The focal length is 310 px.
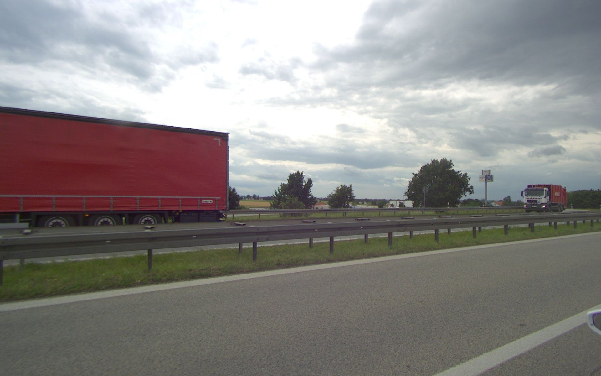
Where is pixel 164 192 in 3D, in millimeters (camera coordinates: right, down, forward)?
(-5161, 78, 11524)

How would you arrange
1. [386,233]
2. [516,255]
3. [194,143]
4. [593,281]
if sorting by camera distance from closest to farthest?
[593,281] < [516,255] < [386,233] < [194,143]

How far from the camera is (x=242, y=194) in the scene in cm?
1321

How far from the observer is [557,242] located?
918 cm

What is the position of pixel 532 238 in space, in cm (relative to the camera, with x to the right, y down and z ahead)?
(729, 146, 977)

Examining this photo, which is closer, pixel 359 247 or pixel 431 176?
pixel 359 247

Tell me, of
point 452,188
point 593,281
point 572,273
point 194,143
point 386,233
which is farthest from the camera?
point 452,188

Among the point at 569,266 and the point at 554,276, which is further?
the point at 569,266

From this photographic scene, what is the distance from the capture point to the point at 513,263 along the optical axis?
629cm

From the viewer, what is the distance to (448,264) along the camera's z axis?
6.14 meters

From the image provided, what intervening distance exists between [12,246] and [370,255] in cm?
608

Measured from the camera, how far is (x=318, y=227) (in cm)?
698

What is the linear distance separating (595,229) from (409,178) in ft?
157

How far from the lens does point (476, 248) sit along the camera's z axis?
26.0 feet

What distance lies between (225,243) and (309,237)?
231cm

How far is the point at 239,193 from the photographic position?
1302 centimetres

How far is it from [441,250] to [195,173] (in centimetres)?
908

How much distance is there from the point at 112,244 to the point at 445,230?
33.9ft

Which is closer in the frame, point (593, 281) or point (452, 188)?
point (593, 281)

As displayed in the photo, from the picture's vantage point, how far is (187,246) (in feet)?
24.3

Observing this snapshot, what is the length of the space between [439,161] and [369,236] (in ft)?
174

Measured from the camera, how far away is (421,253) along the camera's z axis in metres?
7.08

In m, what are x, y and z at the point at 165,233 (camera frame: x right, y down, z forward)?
(-2.42, 0.73, 5.42)
